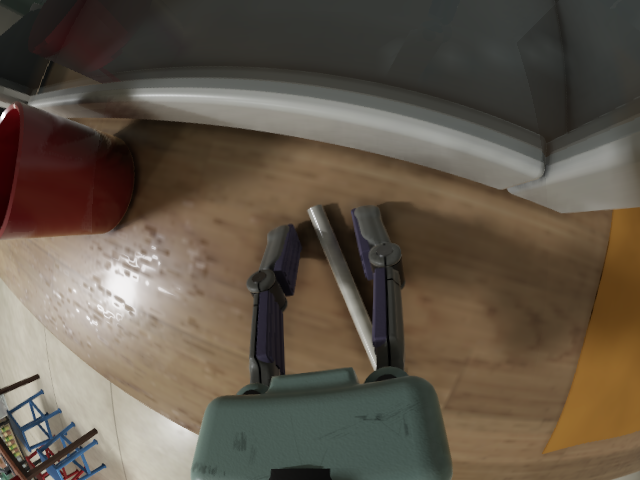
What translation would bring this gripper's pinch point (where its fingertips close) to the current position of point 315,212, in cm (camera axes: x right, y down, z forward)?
(-0.5, -1.7, 1.0)

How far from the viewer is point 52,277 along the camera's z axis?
18.9cm

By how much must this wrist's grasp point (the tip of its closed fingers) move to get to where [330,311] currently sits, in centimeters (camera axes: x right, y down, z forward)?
(0.3, 3.4, 1.9)

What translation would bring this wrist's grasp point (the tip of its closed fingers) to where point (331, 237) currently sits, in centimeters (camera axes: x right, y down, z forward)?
(0.3, -0.5, 1.0)

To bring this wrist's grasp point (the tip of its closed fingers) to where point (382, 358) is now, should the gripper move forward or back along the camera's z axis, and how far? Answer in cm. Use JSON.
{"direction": "back", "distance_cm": 5.8}

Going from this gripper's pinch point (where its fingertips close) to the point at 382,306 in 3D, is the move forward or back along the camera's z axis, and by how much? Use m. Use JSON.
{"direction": "back", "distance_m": 0.048}

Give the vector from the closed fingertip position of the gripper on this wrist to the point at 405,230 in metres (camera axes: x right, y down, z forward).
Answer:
(0.040, -0.008, 0.011)

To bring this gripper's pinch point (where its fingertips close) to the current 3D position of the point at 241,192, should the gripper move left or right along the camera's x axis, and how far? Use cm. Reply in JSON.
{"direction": "left", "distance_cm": 4.5}

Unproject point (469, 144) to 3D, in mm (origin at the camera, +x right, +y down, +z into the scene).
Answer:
(51, -32, 86)

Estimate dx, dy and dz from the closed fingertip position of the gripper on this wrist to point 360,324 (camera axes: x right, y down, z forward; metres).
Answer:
(0.017, 0.038, 0.008)

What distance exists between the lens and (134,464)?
50.08 inches

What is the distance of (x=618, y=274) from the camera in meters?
0.116

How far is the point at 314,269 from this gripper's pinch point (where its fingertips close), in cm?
2.3

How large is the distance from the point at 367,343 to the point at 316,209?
7.1cm

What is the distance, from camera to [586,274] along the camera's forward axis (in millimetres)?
123

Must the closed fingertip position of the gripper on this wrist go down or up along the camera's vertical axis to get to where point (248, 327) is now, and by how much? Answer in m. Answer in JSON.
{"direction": "down", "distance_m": 0.046}

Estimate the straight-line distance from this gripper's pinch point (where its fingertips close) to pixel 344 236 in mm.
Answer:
20

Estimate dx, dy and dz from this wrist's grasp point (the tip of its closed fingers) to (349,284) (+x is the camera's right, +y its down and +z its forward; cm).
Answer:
(1.2, 1.8, 0.9)
